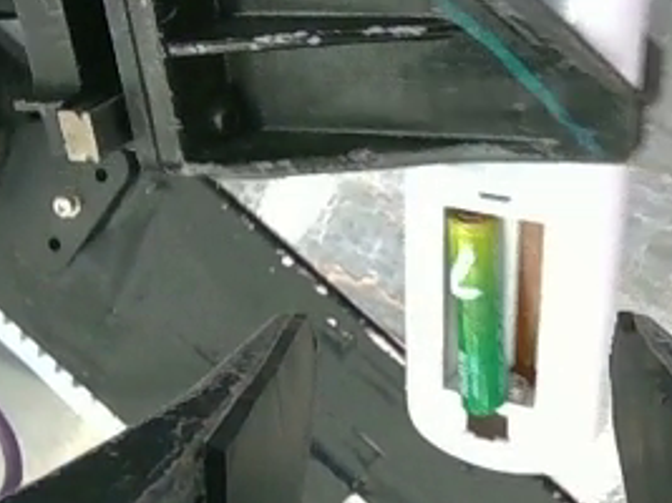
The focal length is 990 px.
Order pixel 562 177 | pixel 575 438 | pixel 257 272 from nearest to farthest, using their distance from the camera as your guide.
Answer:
pixel 562 177
pixel 575 438
pixel 257 272

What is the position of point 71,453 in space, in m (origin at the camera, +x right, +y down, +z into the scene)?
(-0.120, 0.093, 0.480)

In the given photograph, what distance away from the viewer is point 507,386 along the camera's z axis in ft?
0.678

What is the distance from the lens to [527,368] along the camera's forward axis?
0.204m

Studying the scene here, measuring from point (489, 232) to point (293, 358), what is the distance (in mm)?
67

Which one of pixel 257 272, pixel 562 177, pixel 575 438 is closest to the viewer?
pixel 562 177

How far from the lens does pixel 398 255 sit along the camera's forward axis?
1.315ft

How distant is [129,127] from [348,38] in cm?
4.3

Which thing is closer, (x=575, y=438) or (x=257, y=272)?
(x=575, y=438)

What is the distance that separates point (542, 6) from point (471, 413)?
9.1 cm

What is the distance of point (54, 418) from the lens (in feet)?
1.575

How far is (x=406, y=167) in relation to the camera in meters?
0.173

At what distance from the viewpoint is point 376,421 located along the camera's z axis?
0.420 m

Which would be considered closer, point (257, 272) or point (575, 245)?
point (575, 245)

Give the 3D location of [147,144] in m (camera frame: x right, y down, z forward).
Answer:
(-0.033, -0.019, 0.179)

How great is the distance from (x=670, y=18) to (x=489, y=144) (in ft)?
0.684

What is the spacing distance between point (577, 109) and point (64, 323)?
1.141 feet

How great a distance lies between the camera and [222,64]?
0.181 meters

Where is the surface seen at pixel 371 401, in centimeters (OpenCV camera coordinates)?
(1.6, 6.3, 41.9)

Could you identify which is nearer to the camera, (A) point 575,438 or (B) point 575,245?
(B) point 575,245

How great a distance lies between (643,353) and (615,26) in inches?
2.56

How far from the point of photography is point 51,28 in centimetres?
17.3

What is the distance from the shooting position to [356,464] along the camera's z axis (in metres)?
0.427
